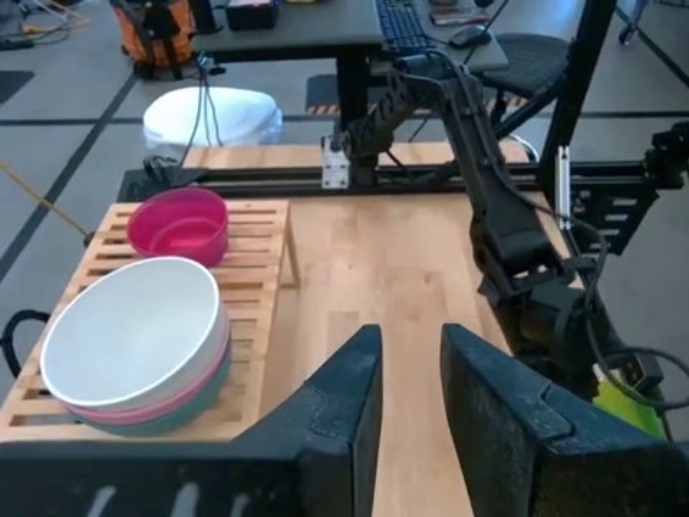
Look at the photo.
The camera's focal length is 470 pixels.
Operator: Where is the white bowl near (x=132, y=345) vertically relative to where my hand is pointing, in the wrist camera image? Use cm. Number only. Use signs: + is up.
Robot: -16.6
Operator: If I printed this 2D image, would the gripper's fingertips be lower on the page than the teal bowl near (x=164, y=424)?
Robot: no
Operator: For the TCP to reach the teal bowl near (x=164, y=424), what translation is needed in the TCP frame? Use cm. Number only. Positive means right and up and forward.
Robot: -18.0, -19.8, 21.3
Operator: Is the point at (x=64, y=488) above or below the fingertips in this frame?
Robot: below
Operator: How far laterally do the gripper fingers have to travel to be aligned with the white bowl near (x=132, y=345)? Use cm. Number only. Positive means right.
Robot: -23.5
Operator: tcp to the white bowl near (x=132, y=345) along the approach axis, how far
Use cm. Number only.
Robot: 28.5
